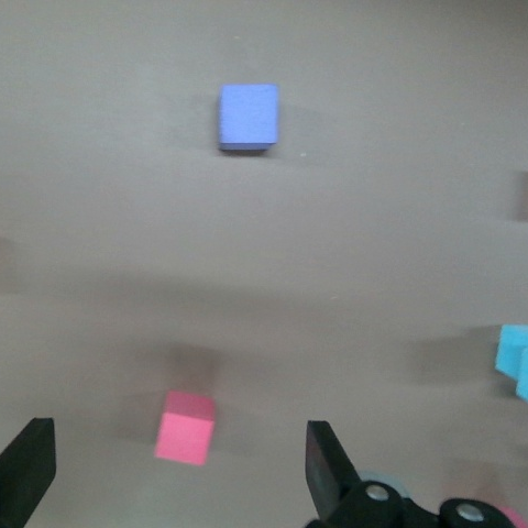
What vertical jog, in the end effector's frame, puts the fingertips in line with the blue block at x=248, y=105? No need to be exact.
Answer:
Move 21 centimetres up.
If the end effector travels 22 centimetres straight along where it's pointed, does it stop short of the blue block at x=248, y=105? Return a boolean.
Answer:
true
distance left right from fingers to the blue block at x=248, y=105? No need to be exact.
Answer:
5 centimetres to the right, more or less.
